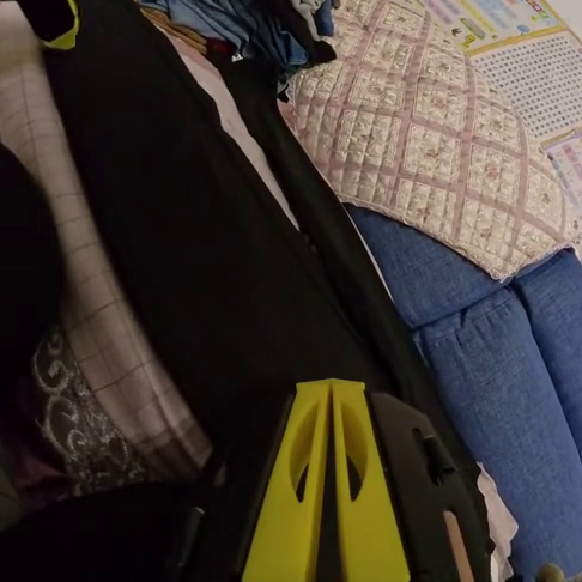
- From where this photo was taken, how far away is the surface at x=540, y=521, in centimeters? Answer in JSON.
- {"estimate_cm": 85.4}
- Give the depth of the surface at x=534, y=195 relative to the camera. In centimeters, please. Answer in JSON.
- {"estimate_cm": 105.6}
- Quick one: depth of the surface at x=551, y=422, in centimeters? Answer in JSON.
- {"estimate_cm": 94.1}
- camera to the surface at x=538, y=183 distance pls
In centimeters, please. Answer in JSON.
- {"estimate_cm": 105.9}
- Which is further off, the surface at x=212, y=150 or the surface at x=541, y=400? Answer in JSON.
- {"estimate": "surface at x=541, y=400"}
